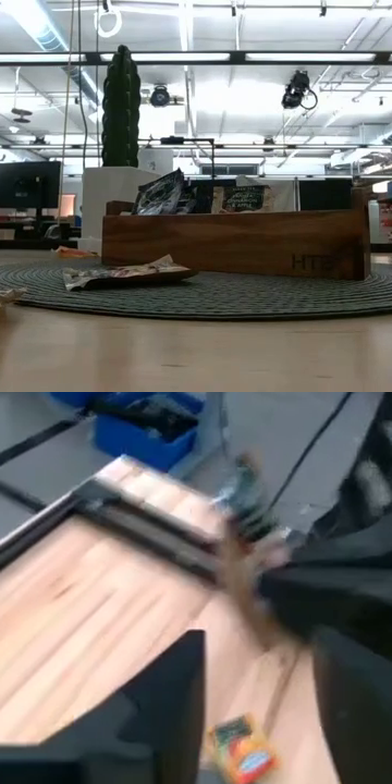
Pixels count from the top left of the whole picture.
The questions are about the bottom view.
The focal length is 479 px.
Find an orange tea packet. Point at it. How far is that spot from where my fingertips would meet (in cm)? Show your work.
Where the fingertips would meet: at (263, 655), depth ≈ 11.0 cm
Orange tea packet: at (239, 753), depth ≈ 51.5 cm
Ahead = object depth − fingertip depth = 51.5 − 11.0 = 40.5 cm
Right of the fingertips ≈ 1.2 cm
Down from the fingertips ≈ 17.8 cm
Distance = √(ahead² + right² + down²) = √(40.5² + 1.2² + 17.8²) = 44.3 cm
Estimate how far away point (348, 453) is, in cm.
312.7
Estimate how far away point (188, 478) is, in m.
2.35
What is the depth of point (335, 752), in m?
0.09
